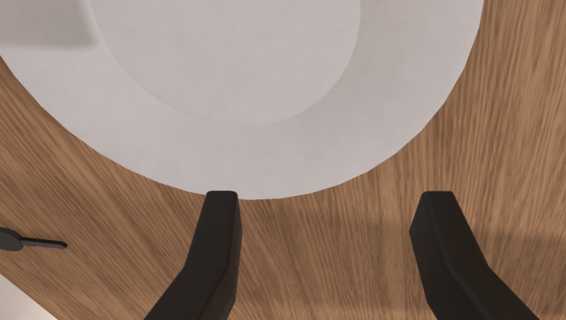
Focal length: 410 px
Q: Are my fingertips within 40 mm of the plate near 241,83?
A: Nope.
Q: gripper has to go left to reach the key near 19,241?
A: Yep.
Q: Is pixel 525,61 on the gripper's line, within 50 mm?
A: Nope.
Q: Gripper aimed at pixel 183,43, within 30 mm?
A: Nope.
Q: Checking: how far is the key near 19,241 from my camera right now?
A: 276 mm.
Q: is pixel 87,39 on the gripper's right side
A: Nope.
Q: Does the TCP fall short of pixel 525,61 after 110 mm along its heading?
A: Nope.
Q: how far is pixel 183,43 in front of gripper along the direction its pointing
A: 79 mm.
